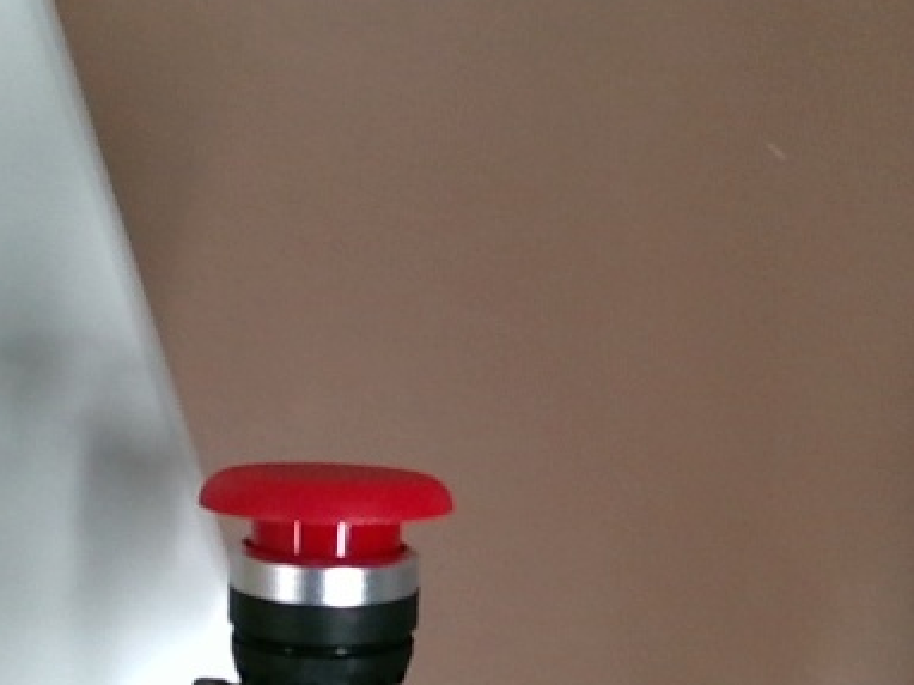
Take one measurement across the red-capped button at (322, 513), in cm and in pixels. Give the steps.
Real size ≈ 3.4 cm
Endpoints: (221, 513), (443, 513)
Size in the image = 443 - 221 = 222 px
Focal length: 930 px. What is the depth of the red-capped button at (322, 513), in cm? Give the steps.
Depth = focal length · real size / size in the image = 930 · 3.4 / 222 = 14.2 cm
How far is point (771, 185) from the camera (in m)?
0.49
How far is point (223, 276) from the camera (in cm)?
41.4
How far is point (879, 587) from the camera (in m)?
0.52
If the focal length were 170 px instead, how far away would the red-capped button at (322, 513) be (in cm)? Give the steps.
Depth = focal length · real size / size in the image = 170 · 3.4 / 222 = 2.6 cm
